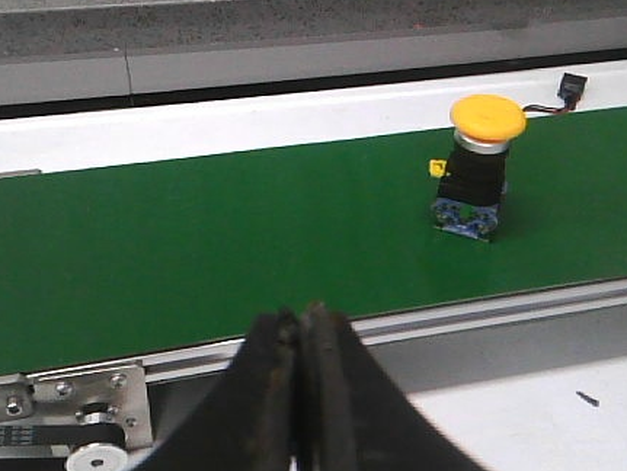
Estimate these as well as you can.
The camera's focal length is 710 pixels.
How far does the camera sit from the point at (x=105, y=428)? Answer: 335 millimetres
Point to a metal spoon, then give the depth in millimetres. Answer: metal spoon not visible
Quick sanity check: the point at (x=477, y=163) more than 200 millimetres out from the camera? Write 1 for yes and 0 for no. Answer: 1
